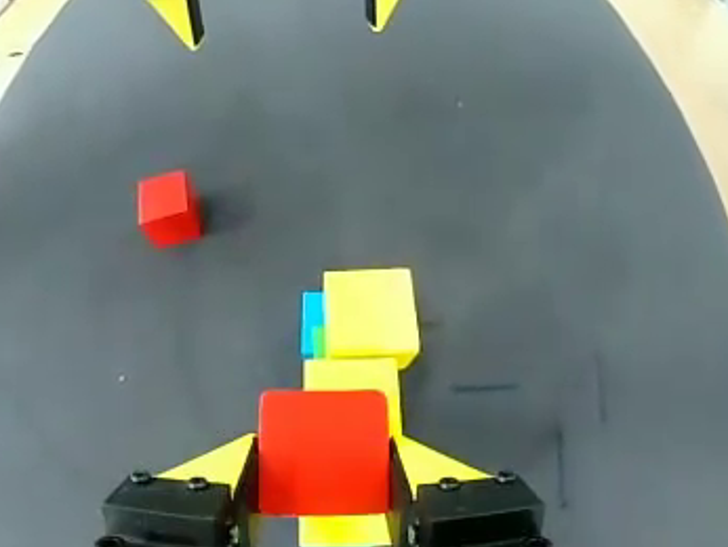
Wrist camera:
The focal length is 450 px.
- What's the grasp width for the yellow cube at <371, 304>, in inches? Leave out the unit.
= 1.1
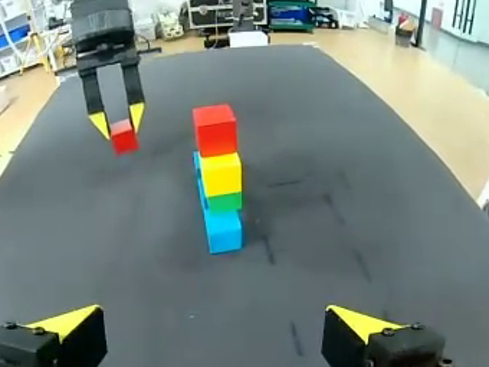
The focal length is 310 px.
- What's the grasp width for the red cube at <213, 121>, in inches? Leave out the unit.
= 1.2
